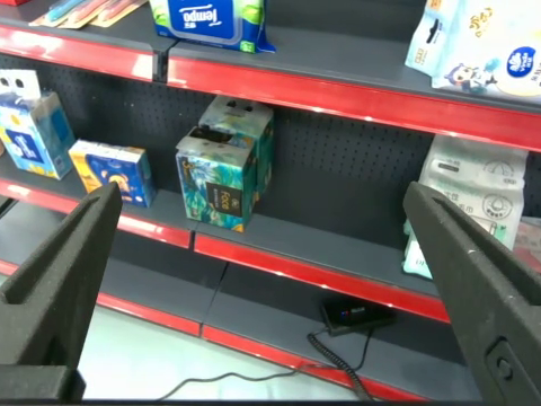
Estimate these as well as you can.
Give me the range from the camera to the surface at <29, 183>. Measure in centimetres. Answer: 81.0 centimetres
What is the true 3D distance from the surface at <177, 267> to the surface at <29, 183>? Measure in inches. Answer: 17.8 inches
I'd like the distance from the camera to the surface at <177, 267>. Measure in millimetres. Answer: 1065 millimetres
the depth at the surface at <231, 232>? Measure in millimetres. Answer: 769 millimetres
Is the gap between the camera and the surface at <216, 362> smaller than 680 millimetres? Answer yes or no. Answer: no
